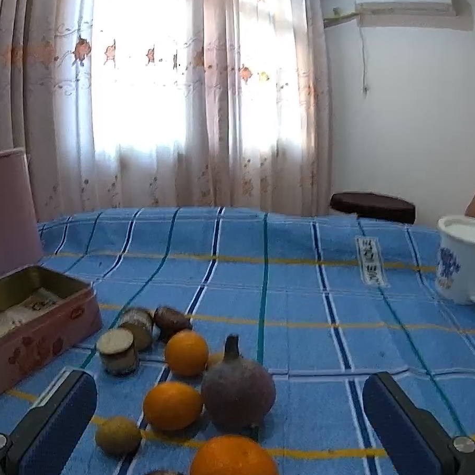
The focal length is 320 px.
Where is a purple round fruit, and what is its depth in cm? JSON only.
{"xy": [236, 390], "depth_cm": 19.0}
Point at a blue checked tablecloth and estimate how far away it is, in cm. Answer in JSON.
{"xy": [356, 287], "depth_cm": 39.8}
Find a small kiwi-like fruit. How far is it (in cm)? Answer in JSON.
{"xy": [118, 435], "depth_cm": 17.5}
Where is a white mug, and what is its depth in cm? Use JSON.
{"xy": [466, 260], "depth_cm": 32.2}
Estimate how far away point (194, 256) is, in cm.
49.1
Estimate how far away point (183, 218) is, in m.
0.531
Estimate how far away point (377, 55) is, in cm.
187.7
